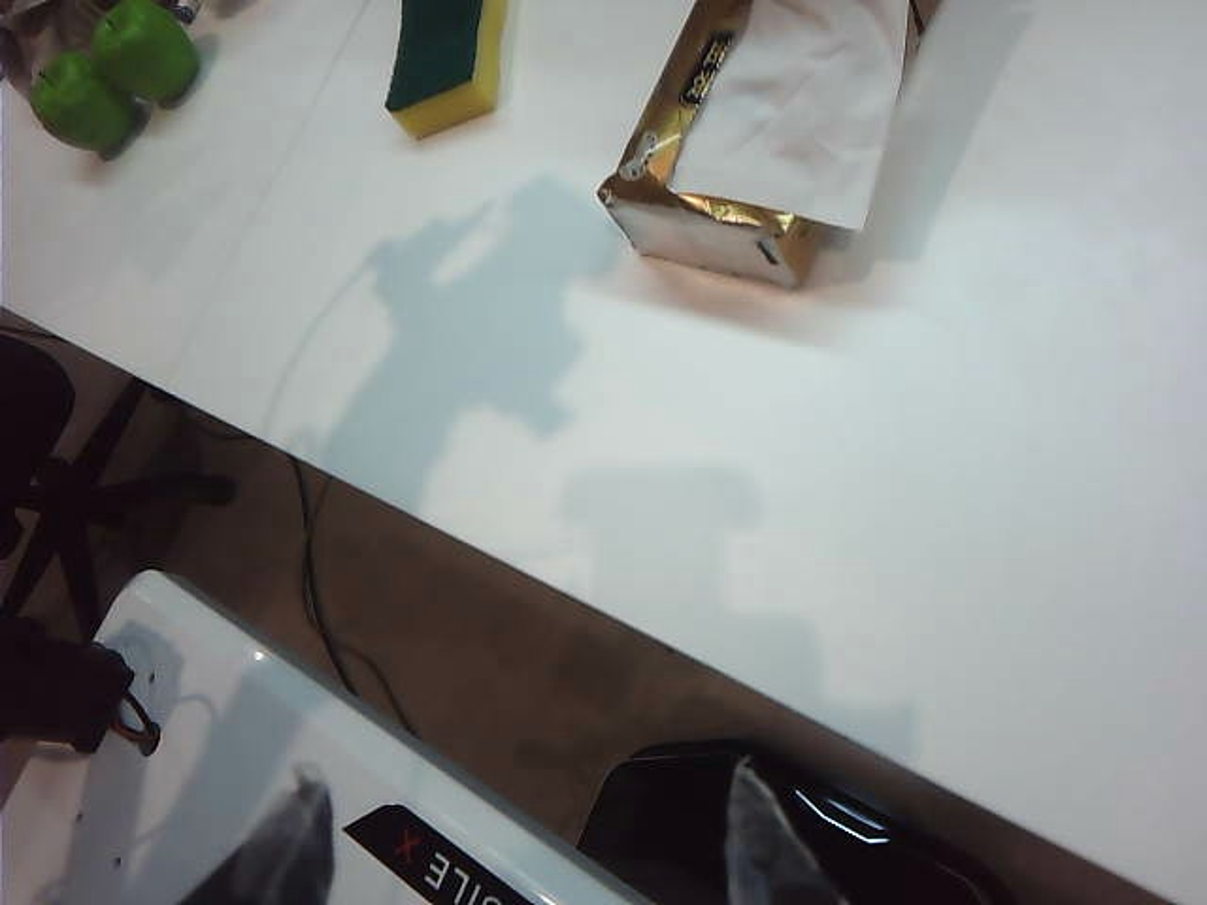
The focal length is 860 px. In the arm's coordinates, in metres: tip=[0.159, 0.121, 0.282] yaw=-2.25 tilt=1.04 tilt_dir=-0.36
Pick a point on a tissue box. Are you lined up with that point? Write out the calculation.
Tissue box: at (702, 230)
Going straight down, the gripper lands at: (941, 817)
Error right in the picture ≈ -0.064 m
Error up in the picture ≈ 0.244 m
Picture right, in the arm's axes = (cos(yaw), sin(yaw)) = (cos(-2.25), sin(-2.25)) = (-0.628, -0.778)
Picture up, in the arm's axes = (-sin(yaw), cos(yaw)) = (0.778, -0.628)
Move = error right × picture right + error up × picture up = -0.064 × (-0.628, -0.778) + 0.244 × (0.778, -0.628) = (0.230, -0.103) m
New position = tip + move = (0.159, 0.121) + (0.230, -0.103) = (0.389, 0.018) m
Distance to move = √(0.230² + (-0.103)²) = 0.252 m
Lined up (within 0.02 m)? 0.252 ≥ 0.02, so no
